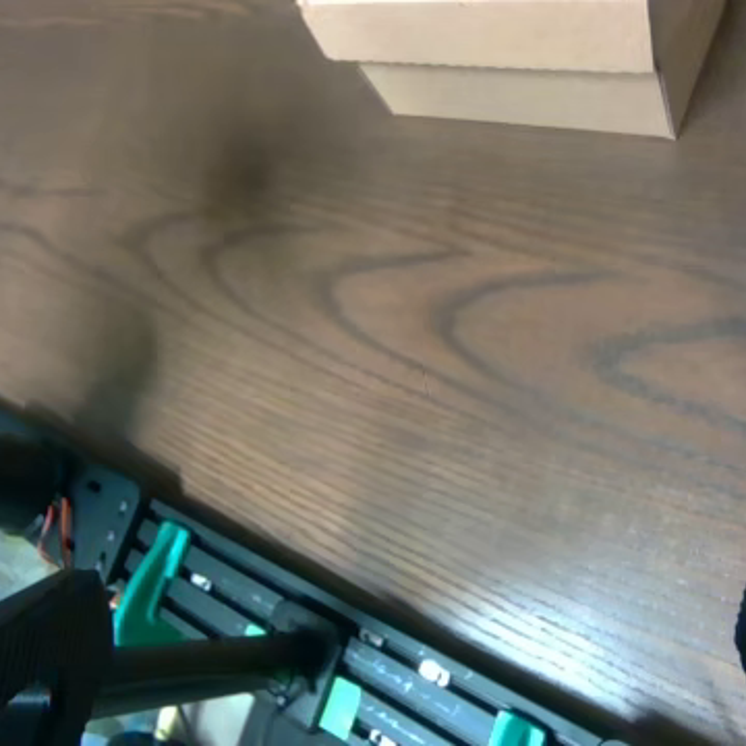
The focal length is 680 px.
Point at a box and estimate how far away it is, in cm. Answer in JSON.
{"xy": [558, 63], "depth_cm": 32.6}
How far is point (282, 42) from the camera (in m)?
0.54
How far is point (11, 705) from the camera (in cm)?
8.1
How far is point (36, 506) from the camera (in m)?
0.44
